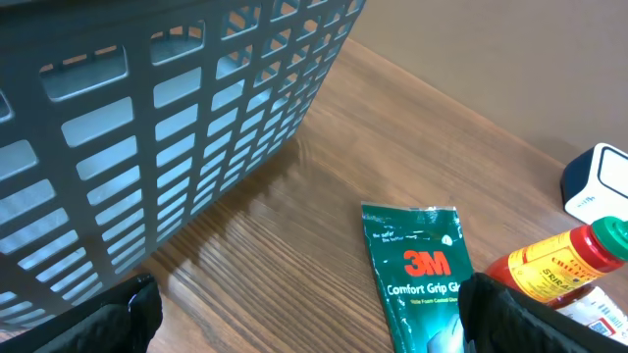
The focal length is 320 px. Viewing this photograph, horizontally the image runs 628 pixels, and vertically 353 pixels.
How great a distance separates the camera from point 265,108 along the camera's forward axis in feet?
0.836

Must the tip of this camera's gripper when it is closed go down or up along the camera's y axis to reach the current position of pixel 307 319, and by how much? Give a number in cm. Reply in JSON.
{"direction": "down", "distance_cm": 10.3}

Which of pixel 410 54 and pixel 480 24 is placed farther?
pixel 410 54

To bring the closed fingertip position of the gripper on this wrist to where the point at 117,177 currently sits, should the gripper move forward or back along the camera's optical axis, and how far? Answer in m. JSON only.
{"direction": "forward", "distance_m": 0.066}

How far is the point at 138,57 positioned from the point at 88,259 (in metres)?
0.141

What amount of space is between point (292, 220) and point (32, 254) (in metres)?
0.242

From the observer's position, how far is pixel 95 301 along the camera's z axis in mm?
73

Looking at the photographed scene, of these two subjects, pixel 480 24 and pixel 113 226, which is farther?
pixel 480 24

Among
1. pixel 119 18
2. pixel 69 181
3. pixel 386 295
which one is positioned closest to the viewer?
pixel 119 18

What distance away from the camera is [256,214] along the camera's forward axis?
1.178 ft

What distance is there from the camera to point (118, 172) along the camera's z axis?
6.14 inches

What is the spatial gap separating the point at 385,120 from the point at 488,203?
0.210 meters

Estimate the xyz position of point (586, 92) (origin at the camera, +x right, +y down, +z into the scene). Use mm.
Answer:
(477, -149, 556)

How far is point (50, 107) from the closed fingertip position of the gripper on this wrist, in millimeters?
104

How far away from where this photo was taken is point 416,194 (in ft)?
1.494

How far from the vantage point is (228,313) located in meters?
0.288

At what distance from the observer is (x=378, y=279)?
0.347m

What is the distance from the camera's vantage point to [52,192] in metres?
0.131

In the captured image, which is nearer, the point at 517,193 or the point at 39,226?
the point at 39,226

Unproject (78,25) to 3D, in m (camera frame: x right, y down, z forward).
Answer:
(-0.071, -0.045, 0.093)

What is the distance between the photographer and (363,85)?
1.932ft

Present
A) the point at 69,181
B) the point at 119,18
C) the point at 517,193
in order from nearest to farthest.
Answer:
the point at 119,18 < the point at 69,181 < the point at 517,193

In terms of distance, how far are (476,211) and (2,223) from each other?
1.652ft

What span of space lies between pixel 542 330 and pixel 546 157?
0.707 m

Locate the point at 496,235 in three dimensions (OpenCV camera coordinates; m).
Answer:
(0.259, 0.084, 0.455)

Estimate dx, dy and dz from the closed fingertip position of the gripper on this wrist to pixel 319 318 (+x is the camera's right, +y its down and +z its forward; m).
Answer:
(0.005, 0.104, 0.215)

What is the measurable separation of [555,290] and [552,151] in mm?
427
